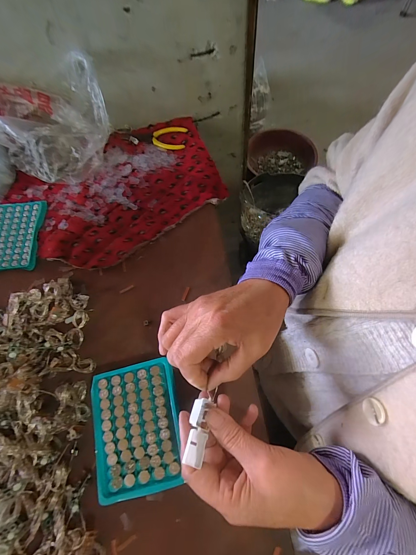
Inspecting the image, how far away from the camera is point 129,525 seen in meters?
0.260

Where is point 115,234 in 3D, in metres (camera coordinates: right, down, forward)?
(-0.147, -0.067, 0.415)

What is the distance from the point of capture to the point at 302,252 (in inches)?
10.46

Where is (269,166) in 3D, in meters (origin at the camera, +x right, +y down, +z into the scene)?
(0.357, -0.622, 1.457)

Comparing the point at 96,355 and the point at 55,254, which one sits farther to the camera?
the point at 55,254

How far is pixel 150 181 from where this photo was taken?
0.461 m

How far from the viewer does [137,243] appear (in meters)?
0.404

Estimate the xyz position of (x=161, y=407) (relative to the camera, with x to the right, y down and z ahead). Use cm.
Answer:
(-5.2, 15.1, 27.5)

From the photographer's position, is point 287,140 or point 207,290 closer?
point 207,290

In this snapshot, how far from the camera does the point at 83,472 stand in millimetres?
283

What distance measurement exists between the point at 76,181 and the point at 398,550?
1.996ft

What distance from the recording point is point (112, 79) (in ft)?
1.478

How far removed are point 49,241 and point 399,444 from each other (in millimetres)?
506

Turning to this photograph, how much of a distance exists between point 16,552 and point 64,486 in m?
0.076

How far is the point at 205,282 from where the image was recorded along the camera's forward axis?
1.239 ft

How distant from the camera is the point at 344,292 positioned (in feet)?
0.769

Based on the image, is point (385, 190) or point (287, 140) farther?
point (287, 140)

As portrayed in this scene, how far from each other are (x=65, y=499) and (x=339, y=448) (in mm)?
307

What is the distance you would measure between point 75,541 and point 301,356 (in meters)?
0.321

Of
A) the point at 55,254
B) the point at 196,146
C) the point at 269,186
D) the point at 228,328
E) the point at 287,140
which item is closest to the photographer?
the point at 228,328

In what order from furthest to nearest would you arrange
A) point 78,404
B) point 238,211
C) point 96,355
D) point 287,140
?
point 287,140
point 238,211
point 96,355
point 78,404

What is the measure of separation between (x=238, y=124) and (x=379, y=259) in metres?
0.481

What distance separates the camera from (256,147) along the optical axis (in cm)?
143.8
